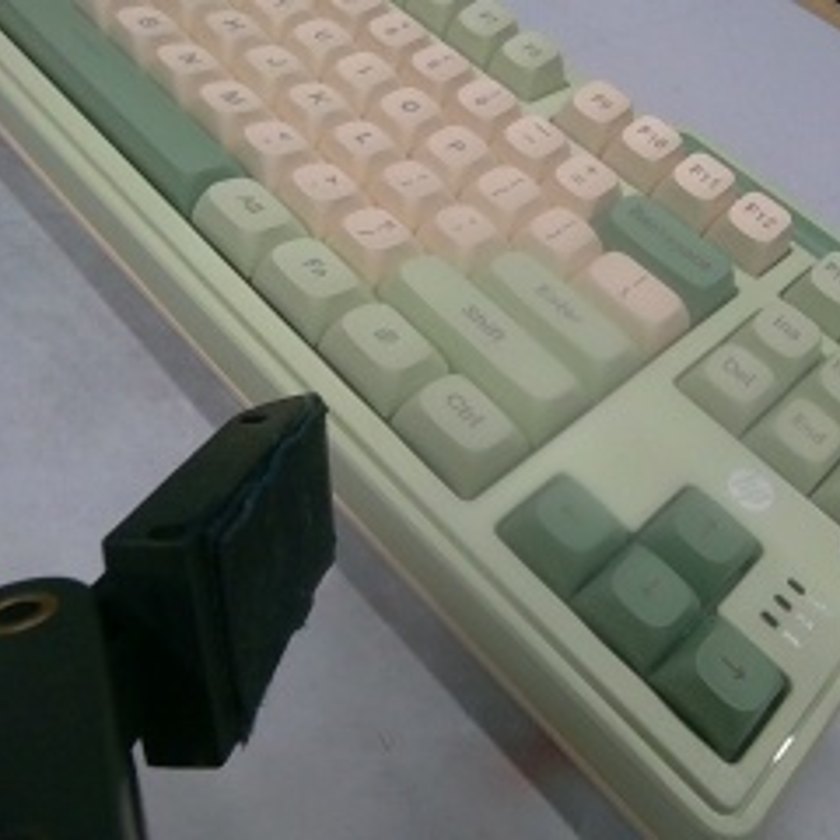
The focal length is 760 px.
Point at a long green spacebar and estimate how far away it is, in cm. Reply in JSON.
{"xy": [120, 99], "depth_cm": 18.1}
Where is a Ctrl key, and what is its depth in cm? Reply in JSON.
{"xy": [453, 425], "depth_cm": 14.6}
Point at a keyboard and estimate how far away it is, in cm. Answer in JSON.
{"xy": [435, 239], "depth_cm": 17.8}
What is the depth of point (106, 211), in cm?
17.3
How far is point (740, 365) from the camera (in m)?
0.17
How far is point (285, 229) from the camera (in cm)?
16.7
